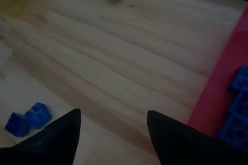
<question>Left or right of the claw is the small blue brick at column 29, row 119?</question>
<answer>left</answer>
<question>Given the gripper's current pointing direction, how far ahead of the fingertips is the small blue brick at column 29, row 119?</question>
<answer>around 132 mm</answer>
